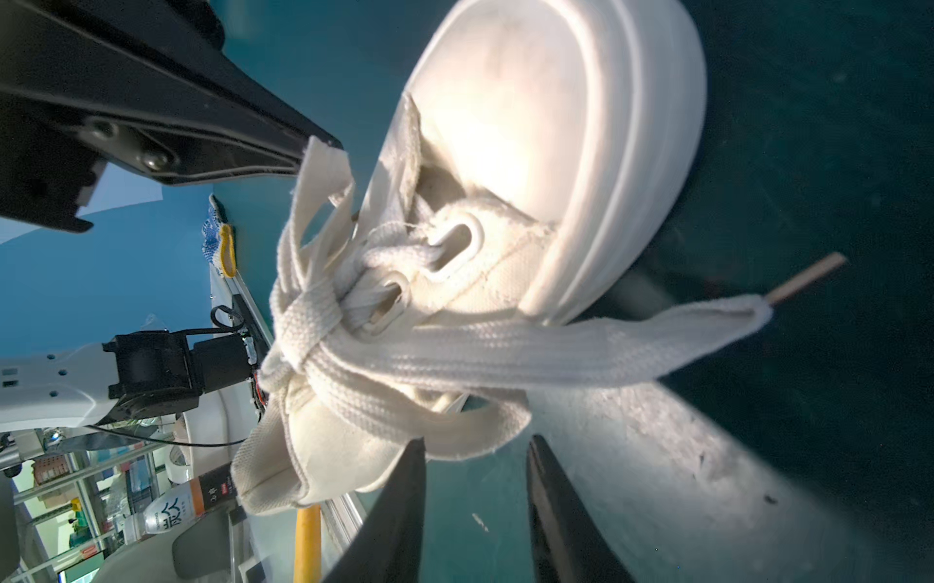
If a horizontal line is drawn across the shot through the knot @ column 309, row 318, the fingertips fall below it.
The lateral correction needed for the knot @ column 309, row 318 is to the left.
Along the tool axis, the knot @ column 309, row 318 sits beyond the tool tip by 1.8 centimetres.
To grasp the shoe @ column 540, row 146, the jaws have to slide right.
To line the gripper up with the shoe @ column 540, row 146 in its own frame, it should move 1.7 centimetres to the right and 7.7 centimetres up.
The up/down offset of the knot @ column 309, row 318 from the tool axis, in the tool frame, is 3.2 centimetres up.
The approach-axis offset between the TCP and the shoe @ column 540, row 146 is 1.6 centimetres.
